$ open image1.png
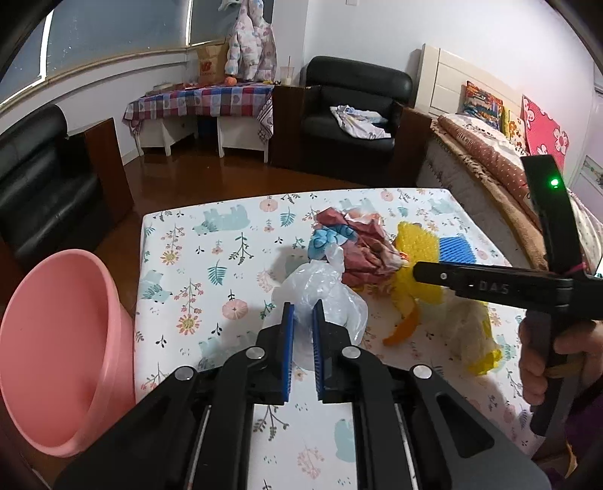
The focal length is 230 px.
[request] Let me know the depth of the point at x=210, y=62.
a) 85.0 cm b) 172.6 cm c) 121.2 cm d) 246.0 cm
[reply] c
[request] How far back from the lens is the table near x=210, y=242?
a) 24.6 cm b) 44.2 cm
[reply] a
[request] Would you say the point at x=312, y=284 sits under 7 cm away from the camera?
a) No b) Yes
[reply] a
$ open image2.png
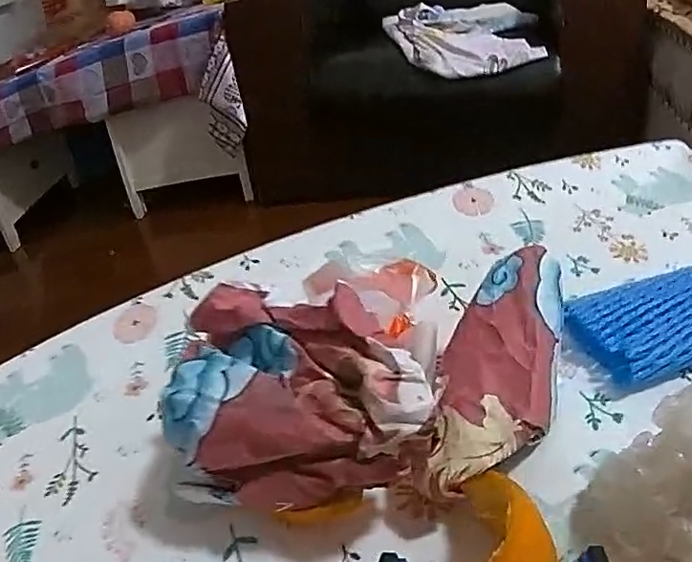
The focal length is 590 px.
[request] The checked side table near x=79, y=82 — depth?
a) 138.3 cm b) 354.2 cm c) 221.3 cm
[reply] a
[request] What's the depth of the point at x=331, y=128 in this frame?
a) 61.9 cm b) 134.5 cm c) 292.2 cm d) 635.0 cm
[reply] b
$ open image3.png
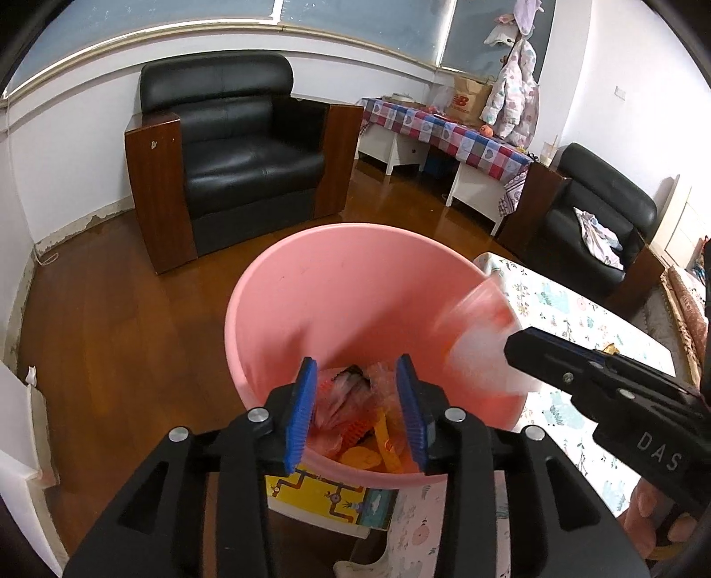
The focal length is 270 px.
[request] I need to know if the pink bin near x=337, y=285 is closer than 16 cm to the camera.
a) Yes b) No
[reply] b
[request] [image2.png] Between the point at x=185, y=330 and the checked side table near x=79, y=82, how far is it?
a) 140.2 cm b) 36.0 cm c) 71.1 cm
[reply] a
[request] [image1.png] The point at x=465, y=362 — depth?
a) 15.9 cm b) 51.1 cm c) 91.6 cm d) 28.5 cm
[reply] a
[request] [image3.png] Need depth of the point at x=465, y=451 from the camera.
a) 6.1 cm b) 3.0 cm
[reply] a
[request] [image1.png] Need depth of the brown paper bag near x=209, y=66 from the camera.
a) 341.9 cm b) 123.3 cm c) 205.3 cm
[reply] b
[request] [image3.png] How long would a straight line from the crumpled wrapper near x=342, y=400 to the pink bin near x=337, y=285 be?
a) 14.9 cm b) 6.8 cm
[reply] a
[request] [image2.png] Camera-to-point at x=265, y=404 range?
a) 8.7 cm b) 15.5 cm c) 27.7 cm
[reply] b
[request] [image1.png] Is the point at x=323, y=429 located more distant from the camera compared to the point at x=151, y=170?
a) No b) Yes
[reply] a
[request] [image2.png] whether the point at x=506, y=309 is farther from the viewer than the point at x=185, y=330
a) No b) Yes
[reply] a
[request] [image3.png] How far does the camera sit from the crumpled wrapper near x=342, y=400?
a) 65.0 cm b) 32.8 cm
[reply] b
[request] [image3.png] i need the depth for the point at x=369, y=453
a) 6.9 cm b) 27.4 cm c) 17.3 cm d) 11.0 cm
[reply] b
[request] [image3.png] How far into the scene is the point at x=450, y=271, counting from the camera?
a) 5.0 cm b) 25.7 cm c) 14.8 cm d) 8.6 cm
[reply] b
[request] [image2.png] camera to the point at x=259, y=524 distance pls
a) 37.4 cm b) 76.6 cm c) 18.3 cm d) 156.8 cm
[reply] c
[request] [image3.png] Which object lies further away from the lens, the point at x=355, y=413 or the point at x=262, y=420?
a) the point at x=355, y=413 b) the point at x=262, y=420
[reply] a
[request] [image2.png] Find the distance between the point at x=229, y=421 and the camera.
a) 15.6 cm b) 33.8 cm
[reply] a
